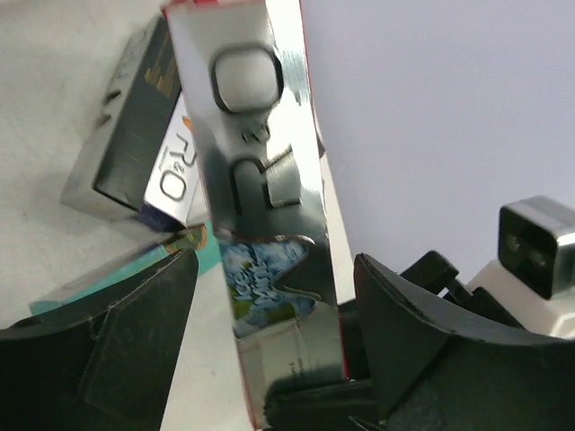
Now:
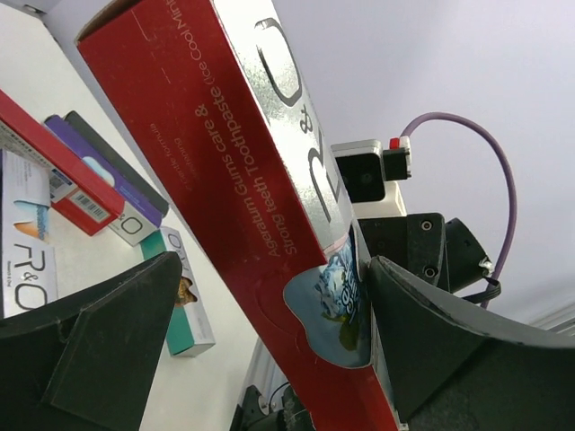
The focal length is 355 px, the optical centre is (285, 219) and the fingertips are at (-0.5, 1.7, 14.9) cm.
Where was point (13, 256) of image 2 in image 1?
[170, 142]
